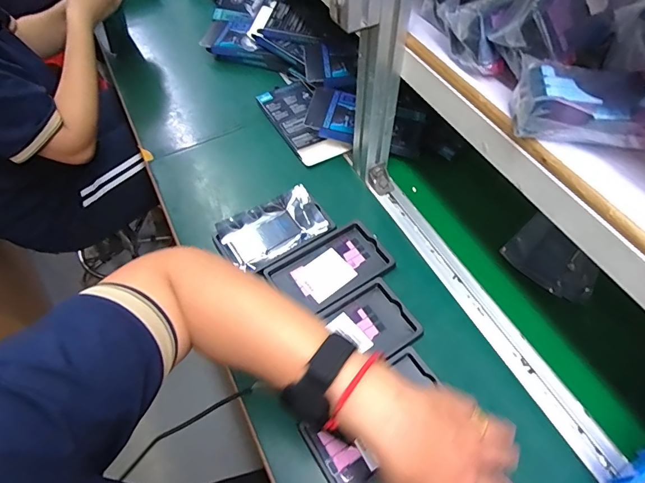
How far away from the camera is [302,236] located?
57.3cm

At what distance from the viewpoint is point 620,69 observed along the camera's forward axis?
33.6 cm

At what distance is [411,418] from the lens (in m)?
0.285

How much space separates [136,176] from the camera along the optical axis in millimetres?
910

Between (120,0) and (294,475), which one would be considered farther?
(120,0)

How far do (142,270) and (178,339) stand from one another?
0.064m

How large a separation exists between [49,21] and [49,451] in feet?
3.138

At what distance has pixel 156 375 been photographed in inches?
11.34

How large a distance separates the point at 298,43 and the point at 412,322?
54.8 centimetres

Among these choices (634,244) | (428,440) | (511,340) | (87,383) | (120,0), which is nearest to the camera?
(87,383)

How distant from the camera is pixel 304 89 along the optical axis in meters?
0.729

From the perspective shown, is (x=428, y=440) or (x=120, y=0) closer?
(x=428, y=440)

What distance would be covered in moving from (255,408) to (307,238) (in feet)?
0.766

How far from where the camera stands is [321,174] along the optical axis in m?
0.645

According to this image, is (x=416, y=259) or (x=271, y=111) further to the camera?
(x=271, y=111)

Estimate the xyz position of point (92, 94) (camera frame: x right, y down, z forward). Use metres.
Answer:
(-0.406, -0.259, 0.709)

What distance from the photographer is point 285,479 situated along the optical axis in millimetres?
417

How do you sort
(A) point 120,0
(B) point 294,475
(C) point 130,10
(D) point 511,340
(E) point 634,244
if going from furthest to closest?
(C) point 130,10
(A) point 120,0
(D) point 511,340
(B) point 294,475
(E) point 634,244

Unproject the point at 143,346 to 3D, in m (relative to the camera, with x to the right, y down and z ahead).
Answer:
(-0.122, 0.072, 0.273)

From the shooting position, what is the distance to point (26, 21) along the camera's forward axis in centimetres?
82.6

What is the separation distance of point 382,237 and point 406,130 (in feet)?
0.611

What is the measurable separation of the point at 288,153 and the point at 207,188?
14.1 centimetres

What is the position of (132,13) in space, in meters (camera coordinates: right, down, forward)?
(-0.447, -0.539, 0.945)
